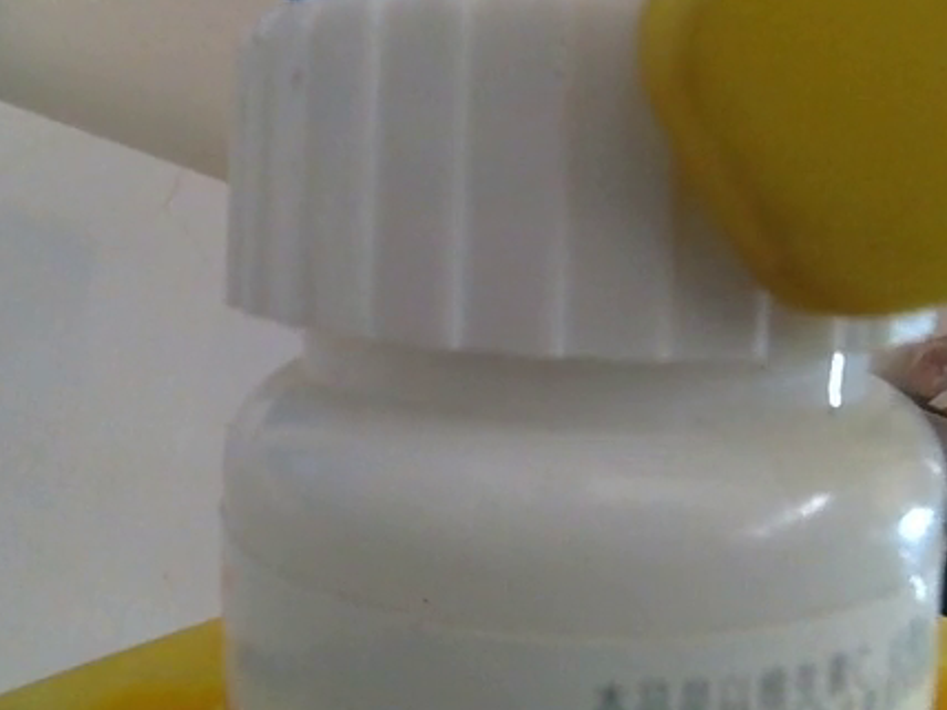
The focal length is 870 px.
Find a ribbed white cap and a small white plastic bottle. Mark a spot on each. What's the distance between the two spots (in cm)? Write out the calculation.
Ribbed white cap: at (452, 164), depth: about 4.2 cm
Small white plastic bottle: at (585, 540), depth: about 4.2 cm
Difference across the image: about 1.9 cm
Depth difference = 4.2 - 4.2 = 0.0 cm
Distance = sqrt(difference across the image^2 + depth difference^2) = sqrt(1.9^2 + 0.0^2) = 1.9 cm
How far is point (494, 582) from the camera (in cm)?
4.2
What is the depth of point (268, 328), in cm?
49.5
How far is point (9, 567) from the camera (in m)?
0.32
